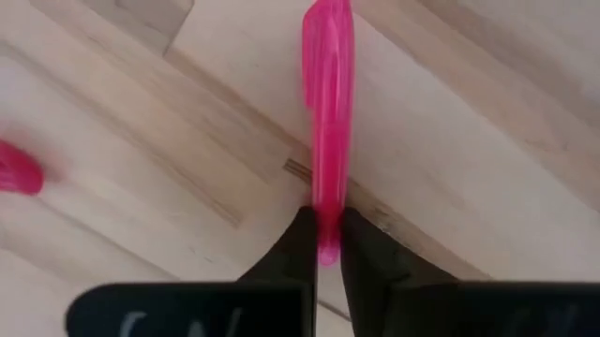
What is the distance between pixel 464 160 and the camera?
10.4 centimetres

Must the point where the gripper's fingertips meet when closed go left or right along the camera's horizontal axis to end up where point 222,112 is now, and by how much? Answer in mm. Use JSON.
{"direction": "left", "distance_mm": 36}

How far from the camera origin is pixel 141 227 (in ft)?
0.347

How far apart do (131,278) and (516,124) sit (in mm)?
146

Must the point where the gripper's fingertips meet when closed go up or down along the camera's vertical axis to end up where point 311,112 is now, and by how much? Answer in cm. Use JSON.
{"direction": "up", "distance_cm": 3.8}

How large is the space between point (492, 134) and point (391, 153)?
35 mm

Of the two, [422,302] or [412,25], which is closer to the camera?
[422,302]

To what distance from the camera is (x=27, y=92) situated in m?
0.093

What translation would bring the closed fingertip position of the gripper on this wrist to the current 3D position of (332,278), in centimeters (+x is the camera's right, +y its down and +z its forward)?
(0.1, 2.1, 0.4)

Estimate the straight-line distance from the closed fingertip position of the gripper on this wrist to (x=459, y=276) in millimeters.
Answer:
54

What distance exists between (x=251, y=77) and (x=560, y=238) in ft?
0.414

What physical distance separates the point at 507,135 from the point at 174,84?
0.363ft

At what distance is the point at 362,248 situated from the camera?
75 millimetres

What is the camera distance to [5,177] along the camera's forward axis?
0.312 feet

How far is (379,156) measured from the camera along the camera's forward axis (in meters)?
0.102

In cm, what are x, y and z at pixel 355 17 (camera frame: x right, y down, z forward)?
(1.6, -4.7, 9.1)

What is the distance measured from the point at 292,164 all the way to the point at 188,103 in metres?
0.038

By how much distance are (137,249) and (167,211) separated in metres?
0.019

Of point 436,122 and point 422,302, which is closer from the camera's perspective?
point 422,302

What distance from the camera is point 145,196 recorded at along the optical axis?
10.3cm

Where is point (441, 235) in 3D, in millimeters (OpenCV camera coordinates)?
(51, 23, 110)

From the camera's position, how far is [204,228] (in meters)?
0.106

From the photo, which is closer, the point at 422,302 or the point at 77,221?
the point at 422,302

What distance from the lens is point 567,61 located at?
0.097 m

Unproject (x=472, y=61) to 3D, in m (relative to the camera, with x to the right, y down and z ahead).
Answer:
(0.054, -0.035, 0.096)
